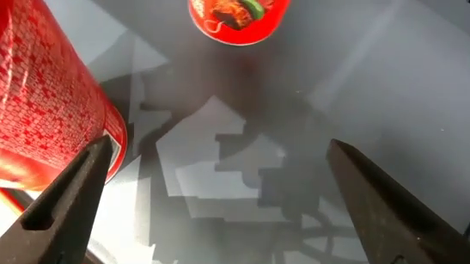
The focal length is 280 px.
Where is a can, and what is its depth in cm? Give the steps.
Pixel: (238, 21)
Endpoints: (194, 22), (279, 22)
Apparent span = 279 − 194 = 85 px
Physical span ≈ 6.1 cm
Distance from the camera = focal length × physical span ÷ apparent span = 280 × 6.1 ÷ 85 = 20.1 cm
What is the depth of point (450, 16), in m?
0.221
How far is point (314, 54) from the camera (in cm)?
21.8
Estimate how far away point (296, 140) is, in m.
0.201
